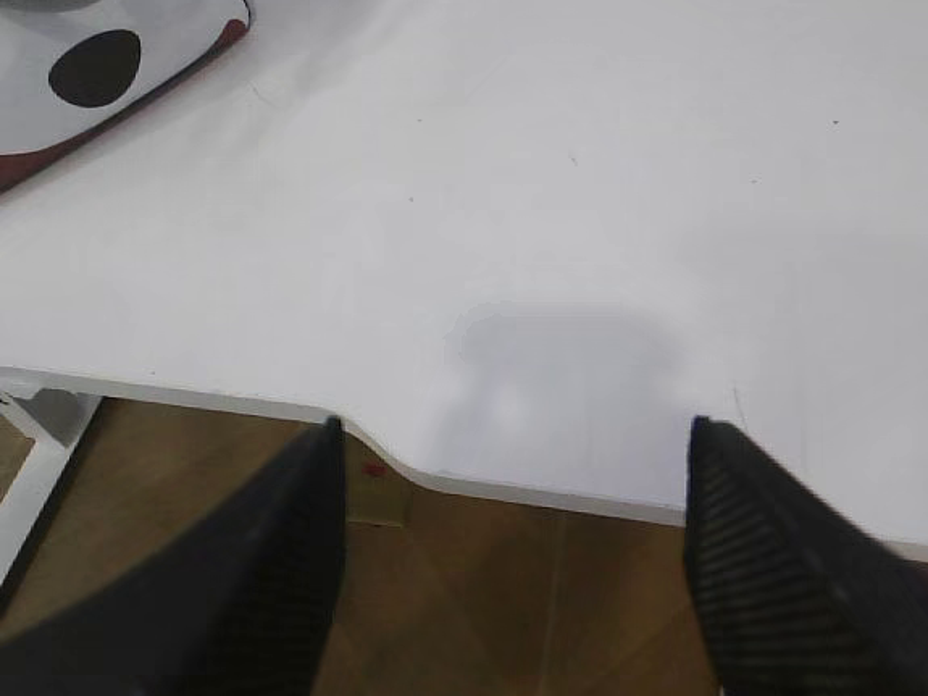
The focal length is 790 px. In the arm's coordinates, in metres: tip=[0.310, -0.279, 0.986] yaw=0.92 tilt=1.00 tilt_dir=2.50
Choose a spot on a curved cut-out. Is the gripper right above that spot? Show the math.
Curved cut-out: at (484, 485)
Spot straight below the gripper: (513, 675)
Gap right in the picture ≈ -0.010 m
Gap up in the picture ≈ 0.074 m
Picture right, in the arm's axes = (cos(yaw), sin(yaw)) = (cos(0.92), sin(0.92)) = (0.606, 0.796)
Picture up, in the arm's axes = (-sin(yaw), cos(yaw)) = (-0.796, 0.606)
Move = gap right * picture right + gap up * picture up = -0.010 * (0.606, 0.796) + 0.074 * (-0.796, 0.606) = (-0.065, 0.037) m
New position = tip + move = (0.310, -0.279) + (-0.065, 0.037) = (0.245, -0.242) m
Distance to move = sqrt((-0.065)^2 + 0.037^2) = 0.075 m
Lined up (within 0.02 m)? 0.075 >= 0.02, so no
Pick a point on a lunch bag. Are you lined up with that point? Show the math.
Lunch bag: at (115, 49)
Spot straight below the gripper: (513, 675)
Gap right in the picture ≈ -0.213 m
Gap up in the picture ≈ 0.319 m
Picture right, in the arm's axes = (cos(yaw), sin(yaw)) = (cos(0.92), sin(0.92)) = (0.606, 0.796)
Picture up, in the arm's axes = (-sin(yaw), cos(yaw)) = (-0.796, 0.606)
Move = gap right * picture right + gap up * picture up = -0.213 * (0.606, 0.796) + 0.319 * (-0.796, 0.606) = (-0.383, 0.024) m
New position = tip + move = (0.310, -0.279) + (-0.383, 0.024) = (-0.073, -0.255) m
Distance to move = sqrt((-0.383)^2 + 0.024^2) = 0.384 m
Lined up (within 0.02 m)? 0.384 >= 0.02, so no
